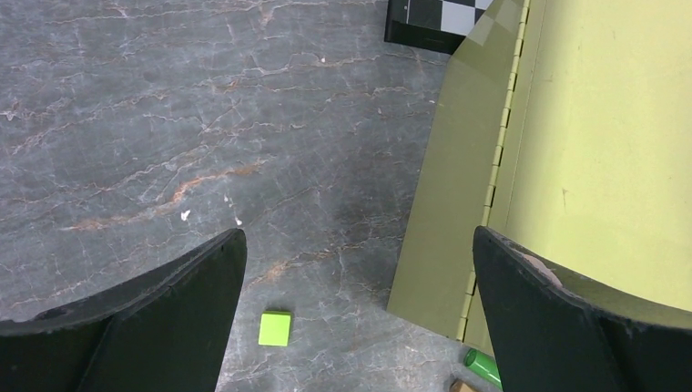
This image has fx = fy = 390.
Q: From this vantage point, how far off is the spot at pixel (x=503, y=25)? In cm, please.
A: The spot at pixel (x=503, y=25) is at a depth of 27.4 centimetres.
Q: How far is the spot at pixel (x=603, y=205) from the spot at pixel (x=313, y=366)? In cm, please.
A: The estimated distance from the spot at pixel (x=313, y=366) to the spot at pixel (x=603, y=205) is 26.8 centimetres.
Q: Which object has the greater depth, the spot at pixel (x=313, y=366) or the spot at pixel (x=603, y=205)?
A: Between the spot at pixel (x=313, y=366) and the spot at pixel (x=603, y=205), the greater distance from the camera belongs to the spot at pixel (x=313, y=366).
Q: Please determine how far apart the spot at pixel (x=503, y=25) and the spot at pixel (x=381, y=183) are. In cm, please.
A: From the spot at pixel (x=503, y=25) to the spot at pixel (x=381, y=183) it is 18.0 centimetres.
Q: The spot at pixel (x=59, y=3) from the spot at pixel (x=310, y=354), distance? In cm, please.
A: The spot at pixel (x=59, y=3) and the spot at pixel (x=310, y=354) sit about 40.9 centimetres from each other.
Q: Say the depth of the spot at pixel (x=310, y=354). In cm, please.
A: The depth at the spot at pixel (x=310, y=354) is 35.5 centimetres.
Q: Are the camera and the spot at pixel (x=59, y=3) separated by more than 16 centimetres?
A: Yes.
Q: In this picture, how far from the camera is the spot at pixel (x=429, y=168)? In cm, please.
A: The spot at pixel (x=429, y=168) appears at a camera distance of 37.1 centimetres.
